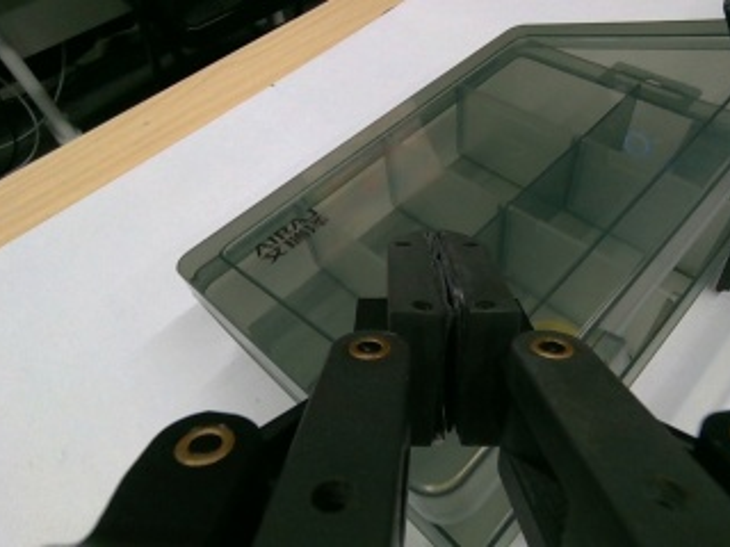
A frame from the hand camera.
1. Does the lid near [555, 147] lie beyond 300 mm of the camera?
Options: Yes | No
No
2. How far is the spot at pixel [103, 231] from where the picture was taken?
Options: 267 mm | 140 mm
267 mm
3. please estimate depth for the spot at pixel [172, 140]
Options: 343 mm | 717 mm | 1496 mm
343 mm
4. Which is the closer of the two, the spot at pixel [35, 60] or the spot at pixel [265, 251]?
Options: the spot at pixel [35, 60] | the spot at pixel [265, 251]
the spot at pixel [265, 251]
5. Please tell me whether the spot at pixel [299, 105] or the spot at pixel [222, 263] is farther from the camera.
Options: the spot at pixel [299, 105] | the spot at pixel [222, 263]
the spot at pixel [299, 105]
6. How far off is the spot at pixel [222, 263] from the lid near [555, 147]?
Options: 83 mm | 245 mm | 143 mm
143 mm
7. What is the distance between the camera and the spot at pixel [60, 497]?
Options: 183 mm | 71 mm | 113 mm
183 mm
